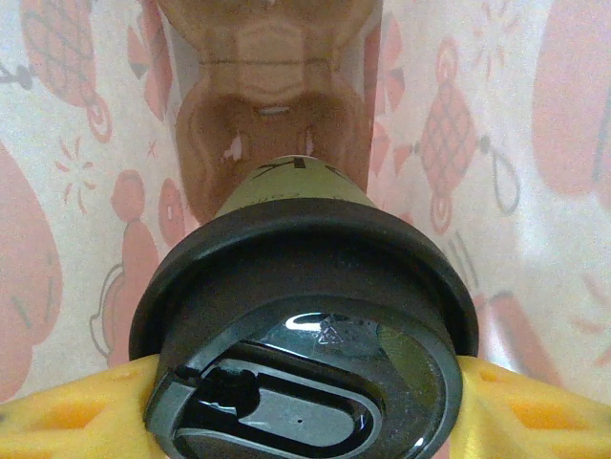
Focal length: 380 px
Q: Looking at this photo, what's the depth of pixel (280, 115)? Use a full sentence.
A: The depth of pixel (280, 115) is 8.1 inches.
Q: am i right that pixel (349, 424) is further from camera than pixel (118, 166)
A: No.
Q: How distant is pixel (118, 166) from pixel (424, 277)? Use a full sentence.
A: Going straight from pixel (424, 277) to pixel (118, 166) covers 4.4 inches.
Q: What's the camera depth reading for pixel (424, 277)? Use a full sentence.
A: Seen from the camera, pixel (424, 277) lies at a depth of 3.2 inches.
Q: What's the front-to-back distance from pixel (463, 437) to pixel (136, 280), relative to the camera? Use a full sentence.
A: With pixel (463, 437) set to zero depth, pixel (136, 280) sits at 2.8 inches.
